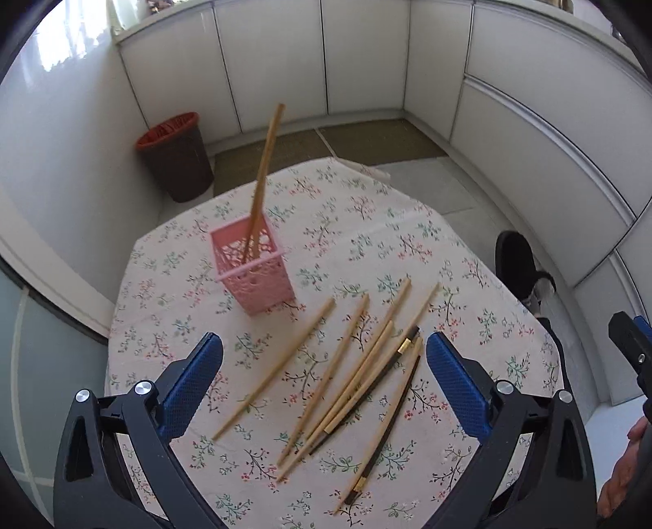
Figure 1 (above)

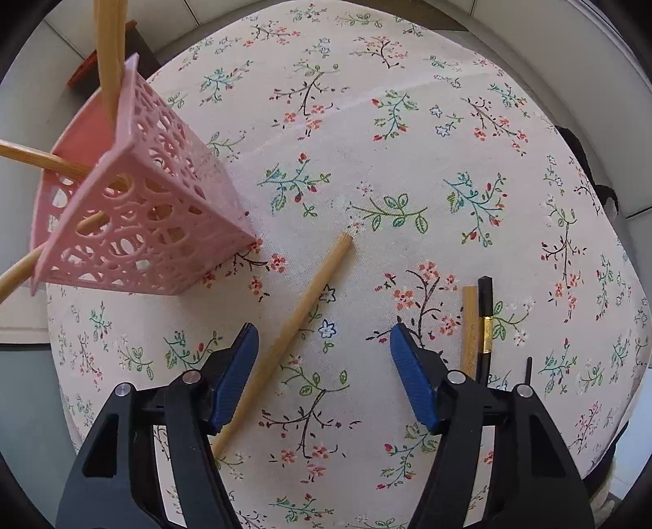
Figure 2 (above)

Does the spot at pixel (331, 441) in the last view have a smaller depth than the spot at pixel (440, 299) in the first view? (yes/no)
yes
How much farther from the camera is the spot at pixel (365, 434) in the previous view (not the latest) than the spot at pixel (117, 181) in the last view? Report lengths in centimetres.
17.8 centimeters
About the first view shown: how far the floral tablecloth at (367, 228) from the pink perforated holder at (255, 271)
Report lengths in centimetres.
approximately 20.2 centimeters
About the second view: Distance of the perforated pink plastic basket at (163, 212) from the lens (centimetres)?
approximately 7.2 centimeters
